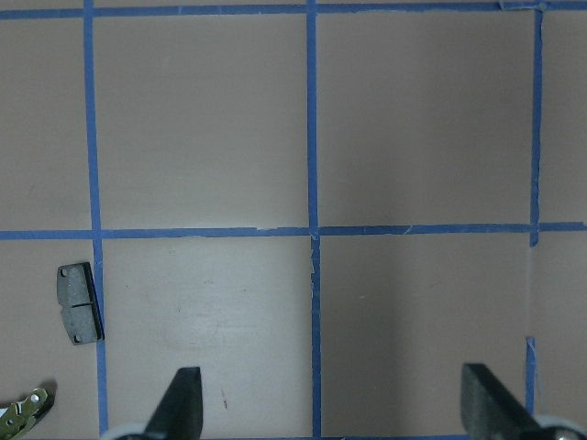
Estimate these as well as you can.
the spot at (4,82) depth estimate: 46.1 centimeters
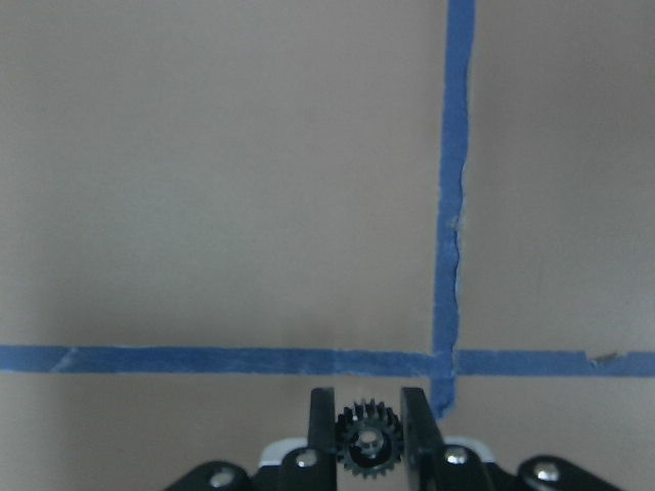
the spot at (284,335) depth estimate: 17.6 centimeters
